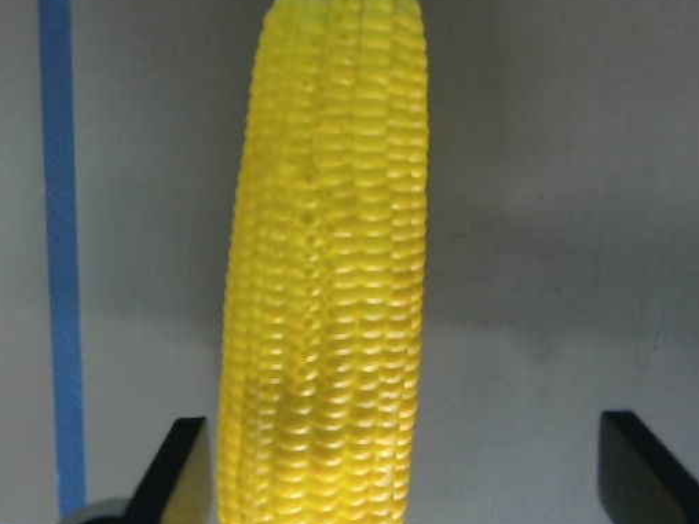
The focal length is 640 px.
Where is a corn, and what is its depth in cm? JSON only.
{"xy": [322, 323], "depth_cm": 14.1}
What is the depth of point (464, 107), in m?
0.175
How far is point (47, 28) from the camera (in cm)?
18.4
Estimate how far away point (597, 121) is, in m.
0.172
